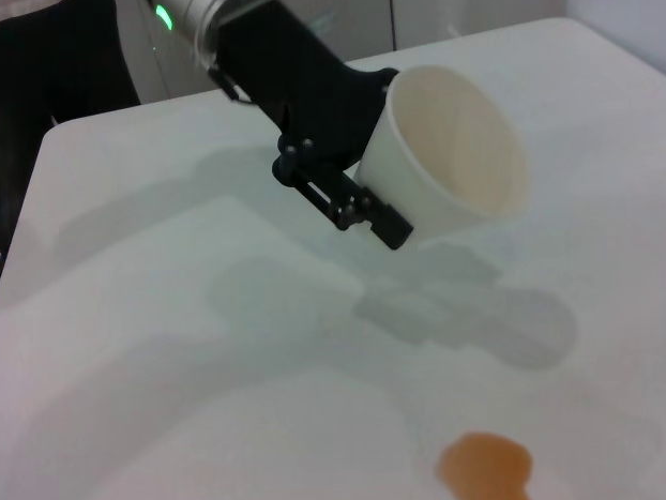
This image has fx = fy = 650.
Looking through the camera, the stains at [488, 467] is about 330 millimeters away.
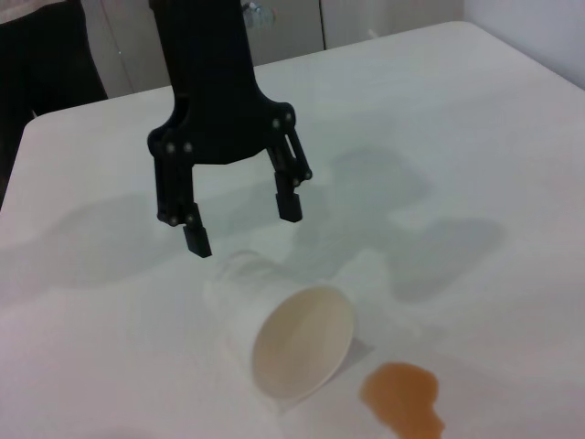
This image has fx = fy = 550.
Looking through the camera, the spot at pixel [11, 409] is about 360 millimeters away.
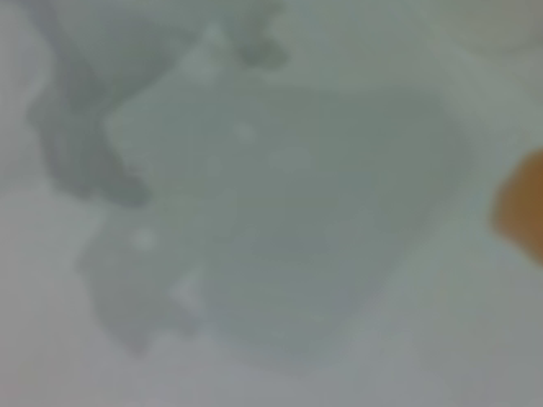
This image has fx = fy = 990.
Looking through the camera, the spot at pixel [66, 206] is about 367 millimeters away.
